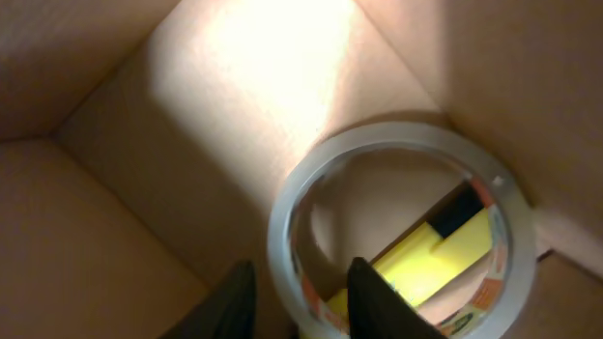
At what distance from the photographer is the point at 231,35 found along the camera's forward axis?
0.392 feet

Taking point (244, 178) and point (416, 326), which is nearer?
point (416, 326)

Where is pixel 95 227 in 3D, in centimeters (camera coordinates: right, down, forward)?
(-7.8, 2.2, 11.7)

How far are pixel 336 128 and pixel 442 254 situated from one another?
0.065 meters

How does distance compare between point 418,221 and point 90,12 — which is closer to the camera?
point 90,12

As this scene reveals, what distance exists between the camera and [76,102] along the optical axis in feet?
0.398

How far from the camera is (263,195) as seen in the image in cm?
13.4

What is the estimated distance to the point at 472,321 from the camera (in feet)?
0.348

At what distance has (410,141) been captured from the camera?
0.108m

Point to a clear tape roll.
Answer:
[399, 135]

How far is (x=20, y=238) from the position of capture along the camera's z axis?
0.307 ft

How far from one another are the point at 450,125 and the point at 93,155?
5.78 inches

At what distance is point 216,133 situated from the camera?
128 millimetres

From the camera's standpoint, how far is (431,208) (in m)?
0.132

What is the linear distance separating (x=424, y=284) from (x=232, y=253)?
0.082 m

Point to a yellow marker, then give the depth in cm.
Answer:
[429, 251], 12.5 cm

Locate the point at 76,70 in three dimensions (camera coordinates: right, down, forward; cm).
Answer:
(-7.6, -3.4, 10.4)

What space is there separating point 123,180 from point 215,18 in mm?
77

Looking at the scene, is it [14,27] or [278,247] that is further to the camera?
[278,247]
